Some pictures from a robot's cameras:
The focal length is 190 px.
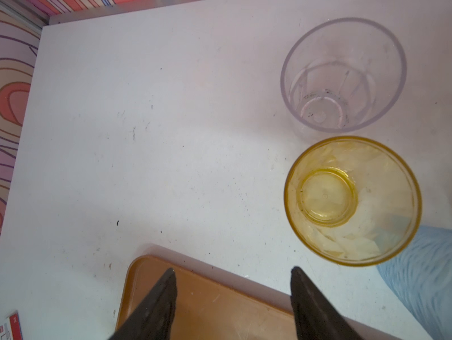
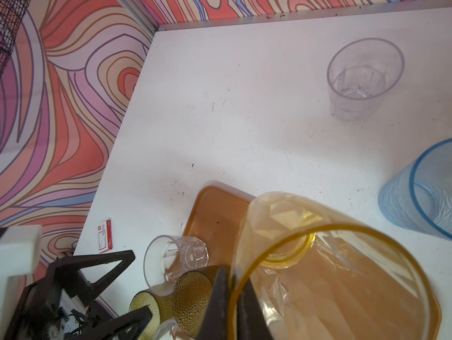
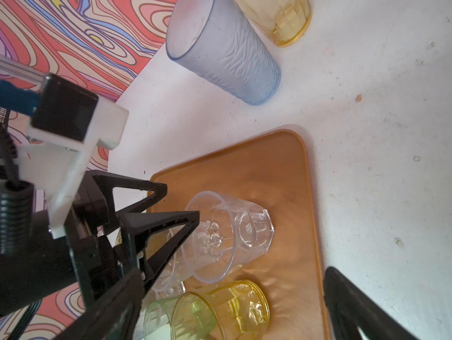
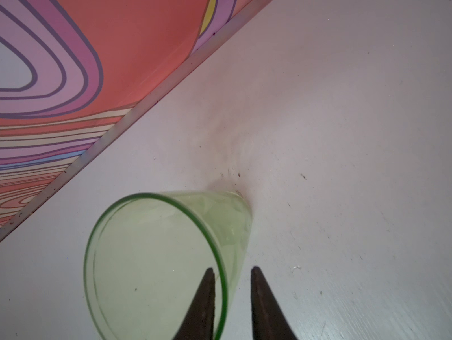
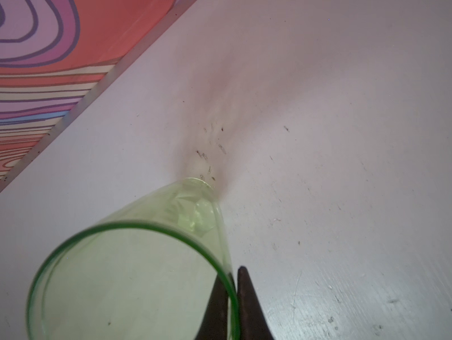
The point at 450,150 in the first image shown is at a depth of 18.2 centimetres.
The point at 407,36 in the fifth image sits 16.3 centimetres from the camera.
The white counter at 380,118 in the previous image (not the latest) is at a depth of 18.0 centimetres.
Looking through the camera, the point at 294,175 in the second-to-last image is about 20.5 centimetres away.
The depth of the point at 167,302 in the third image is 25.6 centimetres.
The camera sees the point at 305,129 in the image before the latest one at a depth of 20.3 centimetres.
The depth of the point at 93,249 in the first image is 31.9 centimetres.
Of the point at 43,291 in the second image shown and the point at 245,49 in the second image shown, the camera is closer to the point at 43,291 in the second image shown.
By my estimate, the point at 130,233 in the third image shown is 13.6 centimetres from the camera.
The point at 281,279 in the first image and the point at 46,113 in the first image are 51.8 centimetres apart.
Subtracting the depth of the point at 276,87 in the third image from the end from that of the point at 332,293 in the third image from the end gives -18.0 centimetres.
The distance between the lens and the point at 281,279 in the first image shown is 22.1 centimetres.
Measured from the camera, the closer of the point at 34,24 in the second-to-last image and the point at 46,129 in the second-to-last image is the point at 34,24 in the second-to-last image.
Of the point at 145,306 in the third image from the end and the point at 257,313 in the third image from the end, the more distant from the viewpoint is the point at 145,306 in the third image from the end.
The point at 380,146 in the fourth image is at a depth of 18.0 centimetres.
